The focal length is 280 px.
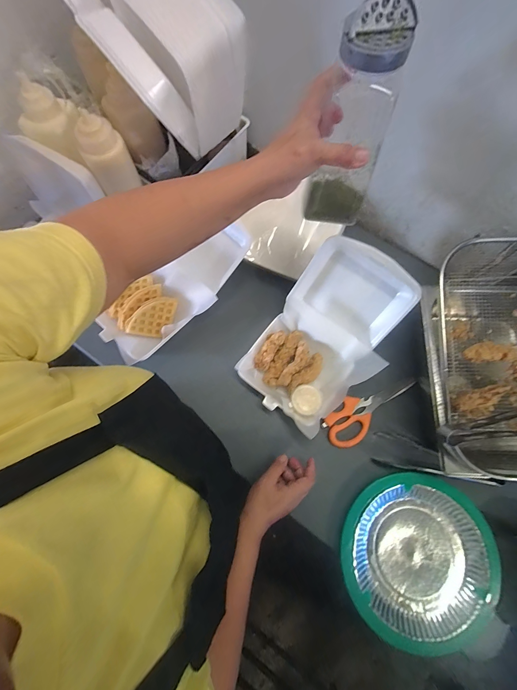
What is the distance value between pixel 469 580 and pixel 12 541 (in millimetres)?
646

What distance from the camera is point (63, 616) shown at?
15.7 centimetres

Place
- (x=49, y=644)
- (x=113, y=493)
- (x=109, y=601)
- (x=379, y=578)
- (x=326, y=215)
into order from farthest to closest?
(x=379, y=578) > (x=326, y=215) > (x=113, y=493) > (x=109, y=601) > (x=49, y=644)

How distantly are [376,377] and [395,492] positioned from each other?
20.9cm

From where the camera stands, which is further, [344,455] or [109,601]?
[344,455]

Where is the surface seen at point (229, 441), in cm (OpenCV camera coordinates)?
(-5.5, 18.6, 53.2)

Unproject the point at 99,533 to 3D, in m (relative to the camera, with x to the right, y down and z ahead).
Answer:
(-0.109, 0.130, 0.190)

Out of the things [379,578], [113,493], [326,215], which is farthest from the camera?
[379,578]

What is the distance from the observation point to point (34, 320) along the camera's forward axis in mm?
209

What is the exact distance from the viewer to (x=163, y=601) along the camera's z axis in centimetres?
20.0

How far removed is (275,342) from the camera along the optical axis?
0.544 m

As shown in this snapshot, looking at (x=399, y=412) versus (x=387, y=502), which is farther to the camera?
(x=399, y=412)

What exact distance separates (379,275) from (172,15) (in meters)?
0.492

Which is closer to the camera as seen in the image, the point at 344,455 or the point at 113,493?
the point at 113,493

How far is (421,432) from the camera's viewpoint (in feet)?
1.709

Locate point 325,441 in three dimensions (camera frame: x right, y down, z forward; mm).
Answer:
(128, 184, 528)

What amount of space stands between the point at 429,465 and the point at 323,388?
0.229 meters

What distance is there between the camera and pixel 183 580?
219mm

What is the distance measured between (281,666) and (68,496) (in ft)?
4.042

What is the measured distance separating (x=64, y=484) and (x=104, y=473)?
0.027m

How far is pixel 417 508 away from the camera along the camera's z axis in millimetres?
494

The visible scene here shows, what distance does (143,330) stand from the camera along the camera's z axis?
54.3cm

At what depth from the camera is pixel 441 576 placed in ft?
1.524
